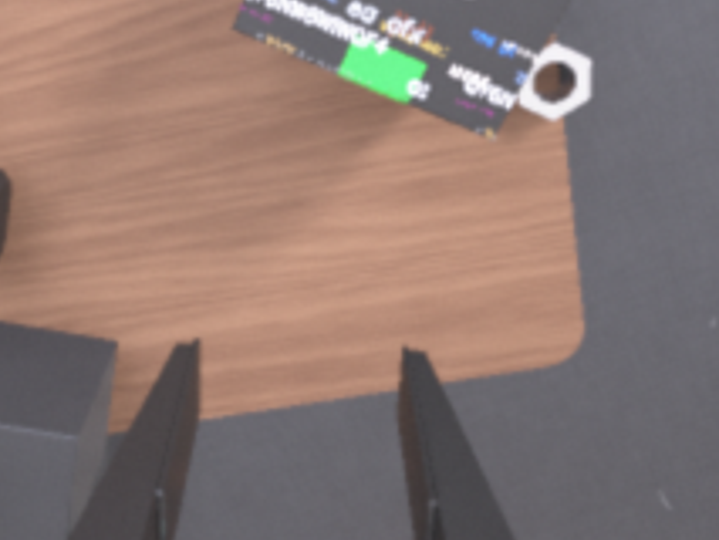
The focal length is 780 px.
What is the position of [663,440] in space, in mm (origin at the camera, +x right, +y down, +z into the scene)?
(105, 56, 298)

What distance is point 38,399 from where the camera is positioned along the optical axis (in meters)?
0.235

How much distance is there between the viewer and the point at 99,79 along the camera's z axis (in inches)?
8.72

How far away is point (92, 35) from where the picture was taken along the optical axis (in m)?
0.215

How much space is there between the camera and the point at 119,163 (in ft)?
0.772

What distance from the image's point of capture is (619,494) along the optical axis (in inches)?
12.20

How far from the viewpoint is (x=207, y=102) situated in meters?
0.227

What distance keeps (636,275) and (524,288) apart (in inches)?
1.41

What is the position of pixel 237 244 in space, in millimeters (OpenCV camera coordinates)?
(-39, -9, 251)

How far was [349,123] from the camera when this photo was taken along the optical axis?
0.232 metres

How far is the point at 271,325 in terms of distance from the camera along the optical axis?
26.7cm
